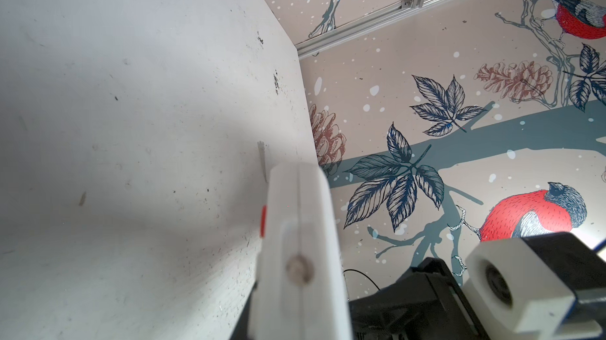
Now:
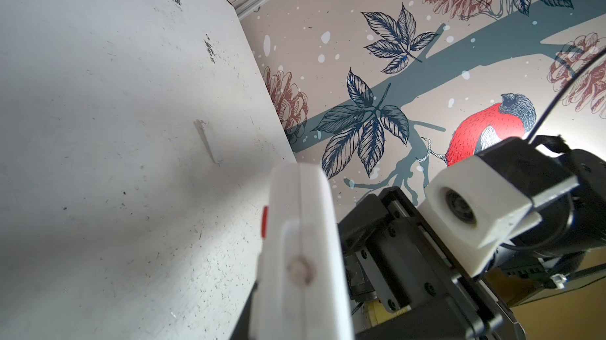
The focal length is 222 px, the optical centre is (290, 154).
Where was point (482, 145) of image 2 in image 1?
[522, 229]
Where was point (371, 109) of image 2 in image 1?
[407, 165]
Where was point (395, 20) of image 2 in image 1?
[444, 88]
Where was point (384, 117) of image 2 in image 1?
[420, 176]
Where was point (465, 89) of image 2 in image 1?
[510, 168]
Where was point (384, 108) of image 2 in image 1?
[421, 167]
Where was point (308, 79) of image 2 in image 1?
[351, 123]
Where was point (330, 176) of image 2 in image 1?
[354, 218]
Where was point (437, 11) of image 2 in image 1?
[487, 89]
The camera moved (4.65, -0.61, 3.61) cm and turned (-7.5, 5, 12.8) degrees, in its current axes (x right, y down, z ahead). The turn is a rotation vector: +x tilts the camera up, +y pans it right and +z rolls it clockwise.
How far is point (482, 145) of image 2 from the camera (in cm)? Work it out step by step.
Match in image 1: (522, 229)
Lens distortion: small
Without the rotation = (522, 229) rotated by (7.5, -5, -12.8) degrees = (487, 148)
Parallax in x = 487 - 482 = 5 px, too small to triangulate
Estimated depth: about 63.9 cm
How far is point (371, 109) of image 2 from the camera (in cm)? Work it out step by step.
Match in image 1: (407, 165)
Lens distortion: small
Without the rotation = (407, 165) rotated by (7.5, -5, -12.8) degrees = (381, 113)
Parallax in x = 381 - 371 = 10 px
Pixels from centre = 381 - 290 = 91 px
Depth = (focal length * move right - pixels from centre * move ahead) / parallax = (222 * 4.65 - 91 * 3.61) / 10 = (1032.3 - 328.51) / 10 = 703.79 / 10 = 70.4 cm
